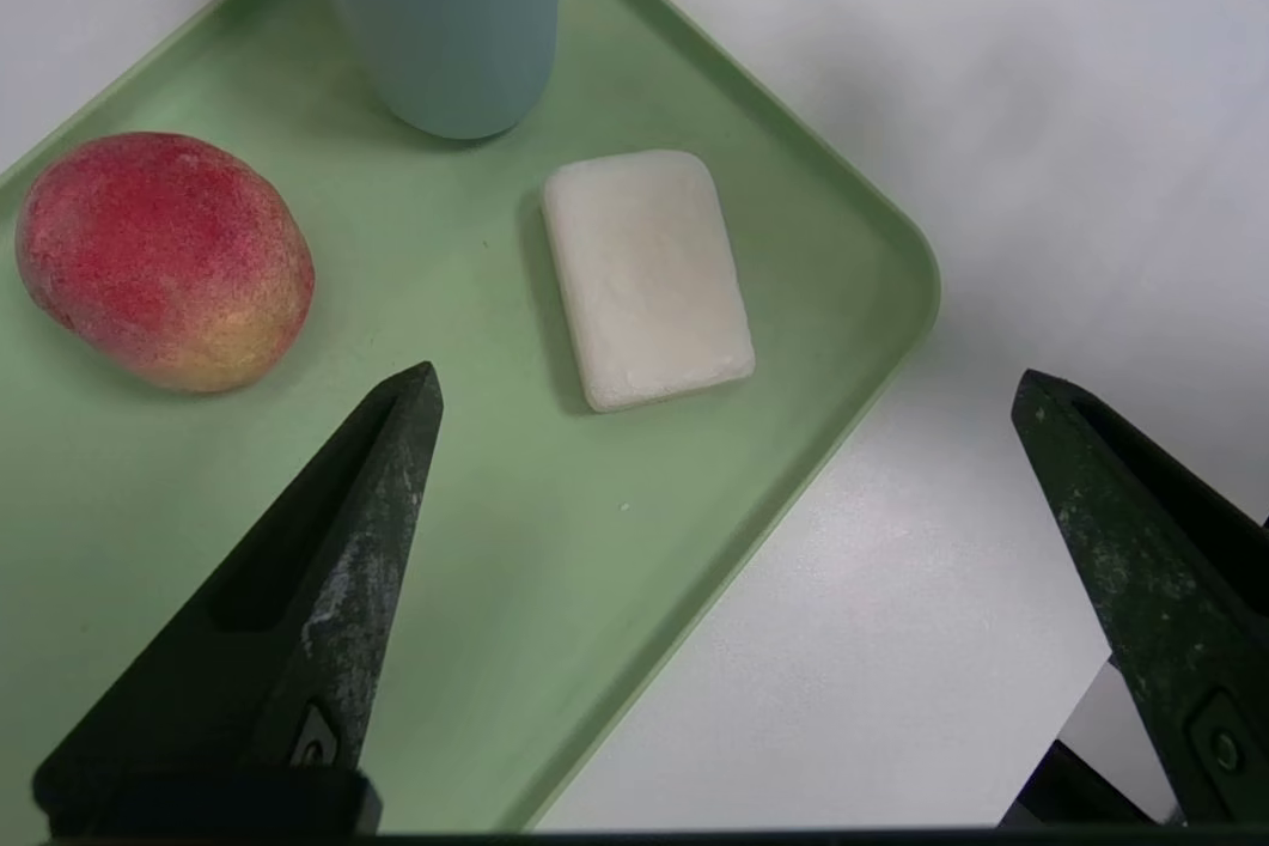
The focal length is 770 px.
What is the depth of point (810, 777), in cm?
27.7
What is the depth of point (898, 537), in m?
0.294
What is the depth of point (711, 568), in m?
0.279
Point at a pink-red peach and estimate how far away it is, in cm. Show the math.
Position in the image: (164, 260)
Edge pixels: (103, 353), (233, 157)
Span in the image = sqrt((233 - 103)^2 + (353 - 157)^2) = 235 px
Physical span ≈ 6.5 cm
Distance from the camera = focal length * physical span / span in the image = 770 * 6.5 / 235 = 21.3 cm
